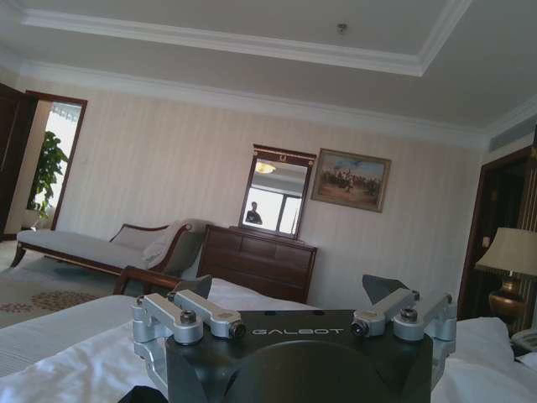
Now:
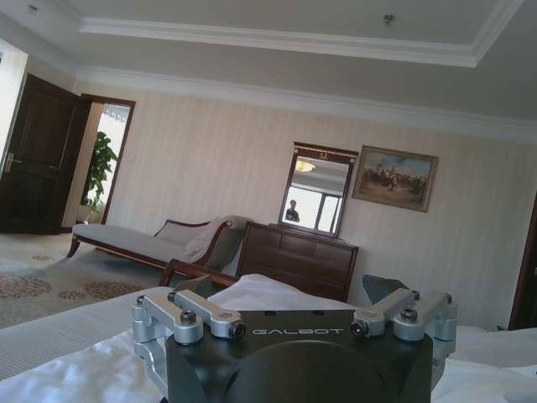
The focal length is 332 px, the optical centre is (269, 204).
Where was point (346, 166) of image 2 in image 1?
[305, 168]
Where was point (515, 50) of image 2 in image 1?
[455, 62]
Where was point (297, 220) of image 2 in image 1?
[258, 222]
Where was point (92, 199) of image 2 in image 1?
[40, 203]
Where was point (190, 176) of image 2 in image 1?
[147, 179]
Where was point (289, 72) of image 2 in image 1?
[247, 75]
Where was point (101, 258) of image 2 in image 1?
[51, 266]
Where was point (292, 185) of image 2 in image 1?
[252, 187]
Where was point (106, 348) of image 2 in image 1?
[49, 367]
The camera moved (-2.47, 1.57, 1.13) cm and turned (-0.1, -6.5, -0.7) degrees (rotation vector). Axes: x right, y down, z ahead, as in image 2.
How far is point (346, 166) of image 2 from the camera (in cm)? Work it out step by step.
Match in image 1: (305, 168)
Lens distortion: small
Corrected for the turn = (305, 168) rotated by (0.1, 6.5, 0.7) degrees = (344, 167)
Disparity in x = 344 - 346 = -2 px, too small to triangulate
Estimated depth ≈ 358.5 cm
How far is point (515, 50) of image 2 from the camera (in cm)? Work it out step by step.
Match in image 1: (455, 62)
Lens distortion: small
Corrected for the turn = (455, 62) rotated by (0.1, 6.5, 0.7) degrees = (510, 53)
Disparity in x = 510 - 515 = -5 px, too small to triangulate
Estimated depth ≈ 224.9 cm
